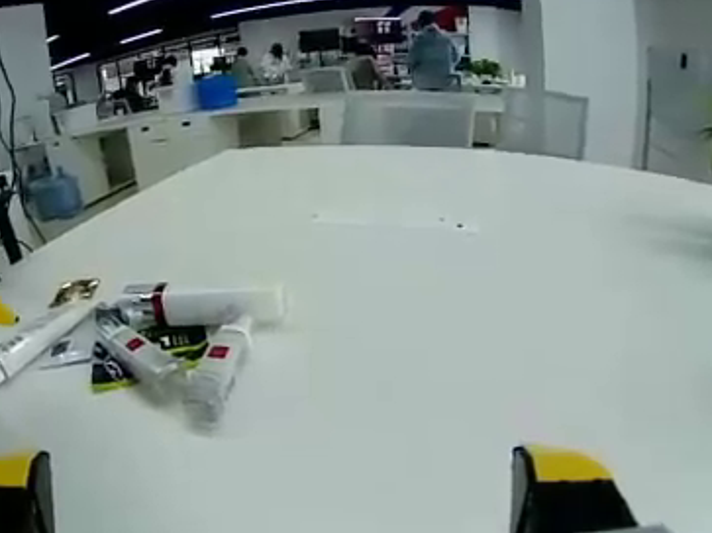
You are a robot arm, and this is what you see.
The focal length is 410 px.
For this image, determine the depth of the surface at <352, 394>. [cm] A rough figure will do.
It's roughly 31 centimetres from the lens.
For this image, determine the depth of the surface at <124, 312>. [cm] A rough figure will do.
It's roughly 39 centimetres from the lens.
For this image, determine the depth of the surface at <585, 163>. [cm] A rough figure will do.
It's roughly 98 centimetres from the lens.
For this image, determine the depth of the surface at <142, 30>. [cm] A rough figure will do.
It's roughly 471 centimetres from the lens.
